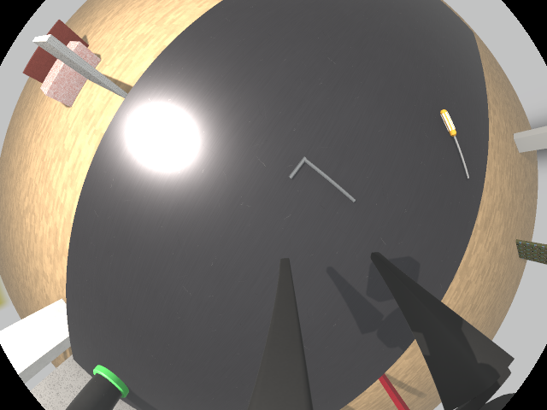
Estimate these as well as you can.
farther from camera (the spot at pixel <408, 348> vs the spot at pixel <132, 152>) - the spot at pixel <408, 348>
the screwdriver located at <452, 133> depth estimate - 7.0 inches
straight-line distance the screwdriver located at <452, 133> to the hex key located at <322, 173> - 9.0 inches
